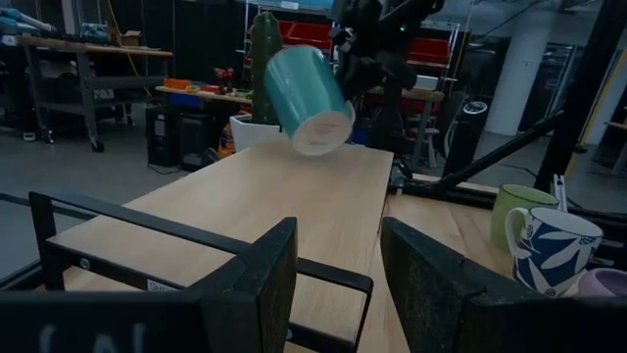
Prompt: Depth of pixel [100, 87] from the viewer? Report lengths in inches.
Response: Roughly 125.2 in.

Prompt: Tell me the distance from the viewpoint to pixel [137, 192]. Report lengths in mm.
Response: 2388 mm or so.

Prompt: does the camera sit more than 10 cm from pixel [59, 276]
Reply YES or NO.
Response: YES

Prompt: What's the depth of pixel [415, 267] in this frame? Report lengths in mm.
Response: About 79 mm.

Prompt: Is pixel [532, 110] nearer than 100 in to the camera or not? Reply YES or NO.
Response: NO

